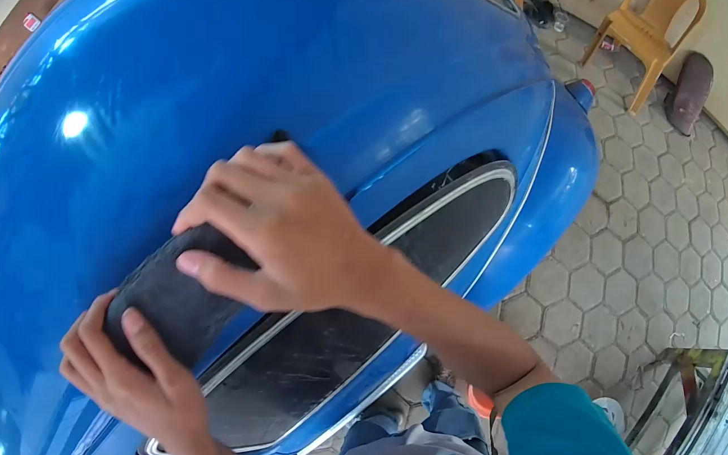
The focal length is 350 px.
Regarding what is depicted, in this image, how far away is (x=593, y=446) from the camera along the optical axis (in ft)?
0.589

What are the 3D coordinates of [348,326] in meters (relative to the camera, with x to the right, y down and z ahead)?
(-0.018, 0.123, 0.419)

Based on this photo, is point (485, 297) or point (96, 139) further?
point (485, 297)

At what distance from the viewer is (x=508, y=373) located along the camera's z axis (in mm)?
295

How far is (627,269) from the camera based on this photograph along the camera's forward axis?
1.282 metres

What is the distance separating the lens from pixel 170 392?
0.187m

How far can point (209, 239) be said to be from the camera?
0.201 meters

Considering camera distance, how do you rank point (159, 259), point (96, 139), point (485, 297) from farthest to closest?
point (485, 297) > point (96, 139) > point (159, 259)

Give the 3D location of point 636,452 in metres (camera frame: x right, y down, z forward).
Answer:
(1.293, 1.001, 0.948)

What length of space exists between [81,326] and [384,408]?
1313 mm

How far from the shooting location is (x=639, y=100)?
4.458 feet

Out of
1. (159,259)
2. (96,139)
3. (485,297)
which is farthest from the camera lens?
(485,297)

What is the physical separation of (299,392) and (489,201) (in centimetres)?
40.2

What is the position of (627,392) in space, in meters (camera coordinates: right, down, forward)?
(1.222, 0.725, 1.093)

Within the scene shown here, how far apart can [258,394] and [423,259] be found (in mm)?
276

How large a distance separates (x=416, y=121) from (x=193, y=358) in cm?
28.7

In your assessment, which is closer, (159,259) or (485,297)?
(159,259)

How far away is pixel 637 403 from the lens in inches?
41.44

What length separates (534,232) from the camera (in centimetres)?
79.8

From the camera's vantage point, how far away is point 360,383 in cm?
60.2

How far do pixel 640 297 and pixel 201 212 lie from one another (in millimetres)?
1773

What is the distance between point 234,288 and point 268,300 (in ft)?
0.073
